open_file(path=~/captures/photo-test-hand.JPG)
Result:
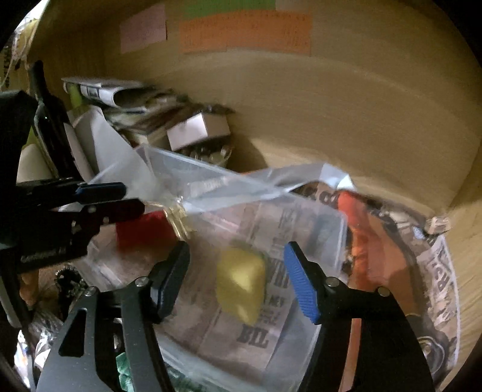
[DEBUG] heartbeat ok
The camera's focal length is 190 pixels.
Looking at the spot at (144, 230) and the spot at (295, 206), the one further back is the spot at (144, 230).
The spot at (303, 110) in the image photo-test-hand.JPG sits 22.5 cm from the camera.
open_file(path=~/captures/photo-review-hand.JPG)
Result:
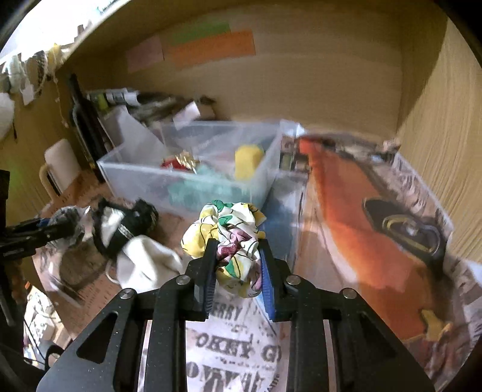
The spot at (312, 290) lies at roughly 6.9 cm from the camera.
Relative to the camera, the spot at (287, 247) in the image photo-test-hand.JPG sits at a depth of 11.4 cm.
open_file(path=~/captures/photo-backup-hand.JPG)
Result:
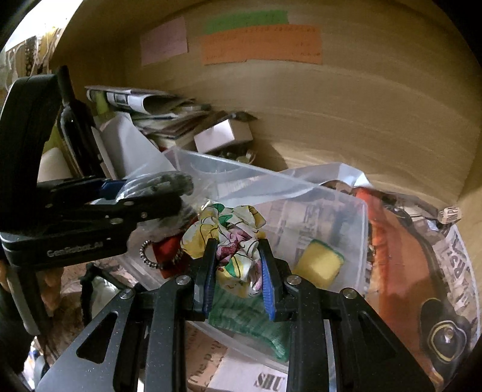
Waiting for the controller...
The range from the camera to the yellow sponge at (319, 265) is 11.7 cm.
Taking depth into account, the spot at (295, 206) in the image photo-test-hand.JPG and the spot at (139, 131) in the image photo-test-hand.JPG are 23.2 cm apart.
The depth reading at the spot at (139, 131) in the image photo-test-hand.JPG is 23.3 cm.
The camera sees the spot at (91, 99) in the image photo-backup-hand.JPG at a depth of 24.8 cm.
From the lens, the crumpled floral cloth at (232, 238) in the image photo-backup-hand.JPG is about 11.7 cm away.
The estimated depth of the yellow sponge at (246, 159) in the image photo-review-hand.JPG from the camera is 21.8 cm.
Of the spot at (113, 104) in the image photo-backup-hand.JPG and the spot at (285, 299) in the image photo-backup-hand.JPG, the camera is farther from the spot at (113, 104) in the image photo-backup-hand.JPG.
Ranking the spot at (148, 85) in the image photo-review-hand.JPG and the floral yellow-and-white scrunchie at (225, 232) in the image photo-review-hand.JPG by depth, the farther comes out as the spot at (148, 85) in the image photo-review-hand.JPG.
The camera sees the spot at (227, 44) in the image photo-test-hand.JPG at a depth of 19.8 cm.
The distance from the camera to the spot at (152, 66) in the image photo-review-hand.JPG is 37.0 cm.
